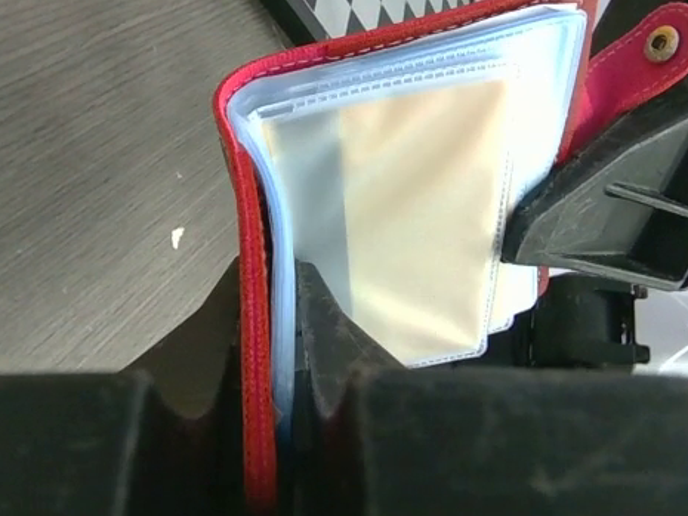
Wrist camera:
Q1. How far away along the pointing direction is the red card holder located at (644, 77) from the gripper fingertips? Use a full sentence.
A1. The approach-axis offset between the TCP and the red card holder is 0.050 m.

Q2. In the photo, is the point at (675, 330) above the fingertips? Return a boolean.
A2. False.

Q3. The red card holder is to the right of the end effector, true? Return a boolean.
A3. True

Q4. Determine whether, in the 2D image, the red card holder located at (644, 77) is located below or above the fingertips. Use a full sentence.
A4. The red card holder located at (644, 77) appears above the fingertips in the 2D image.

